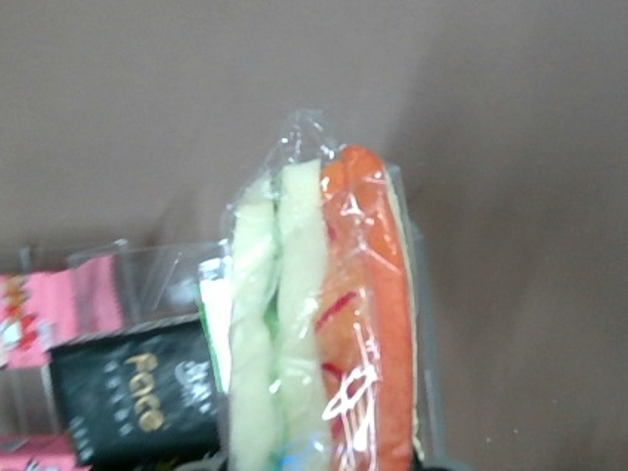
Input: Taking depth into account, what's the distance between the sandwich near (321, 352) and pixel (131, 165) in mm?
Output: Around 266 millimeters
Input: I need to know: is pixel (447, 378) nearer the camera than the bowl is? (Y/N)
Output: Can't see any bowl
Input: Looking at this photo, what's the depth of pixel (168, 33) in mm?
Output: Around 349 millimeters
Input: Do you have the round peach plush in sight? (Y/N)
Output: N
